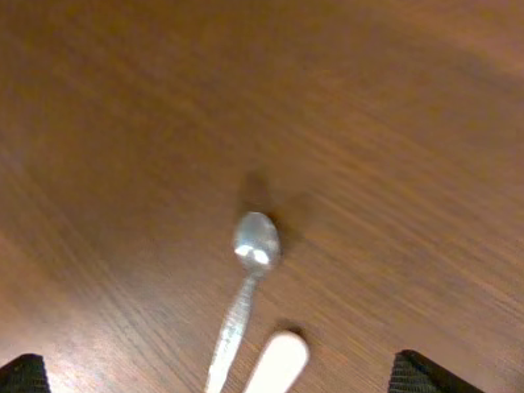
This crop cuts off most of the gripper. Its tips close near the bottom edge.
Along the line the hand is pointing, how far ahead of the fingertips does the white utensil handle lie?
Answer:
Estimated 12.9 centimetres.
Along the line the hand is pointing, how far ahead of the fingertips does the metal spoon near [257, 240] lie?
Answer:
Estimated 15.7 centimetres.
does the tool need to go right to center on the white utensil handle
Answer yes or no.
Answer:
yes
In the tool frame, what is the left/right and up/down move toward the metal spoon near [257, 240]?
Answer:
It's 2.1 centimetres right and 5.0 centimetres down in the gripper's frame.
